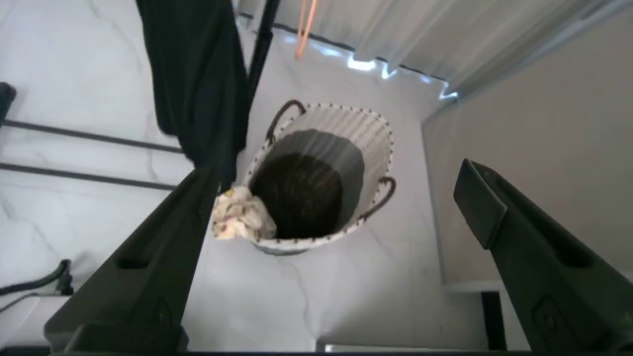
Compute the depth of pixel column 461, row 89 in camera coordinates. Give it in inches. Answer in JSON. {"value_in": 66.6}
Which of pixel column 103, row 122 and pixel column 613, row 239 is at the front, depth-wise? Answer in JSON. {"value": "pixel column 613, row 239"}
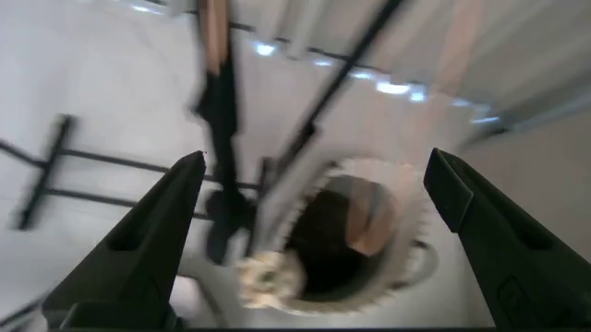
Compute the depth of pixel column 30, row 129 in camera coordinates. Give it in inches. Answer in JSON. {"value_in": 39.9}
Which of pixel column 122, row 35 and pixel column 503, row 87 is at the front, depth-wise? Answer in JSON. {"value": "pixel column 122, row 35"}
